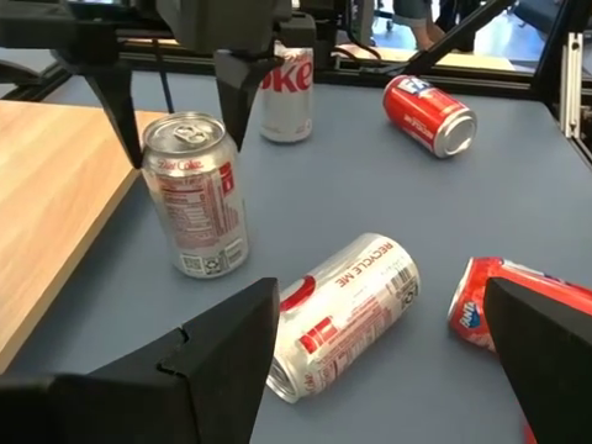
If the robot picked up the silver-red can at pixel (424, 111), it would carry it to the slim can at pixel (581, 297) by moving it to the right in the frame.
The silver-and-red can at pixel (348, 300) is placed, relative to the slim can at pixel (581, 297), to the left in this shot.
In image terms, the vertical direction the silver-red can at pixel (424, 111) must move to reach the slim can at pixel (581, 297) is down.
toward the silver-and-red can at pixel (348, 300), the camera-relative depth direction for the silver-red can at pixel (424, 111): closer
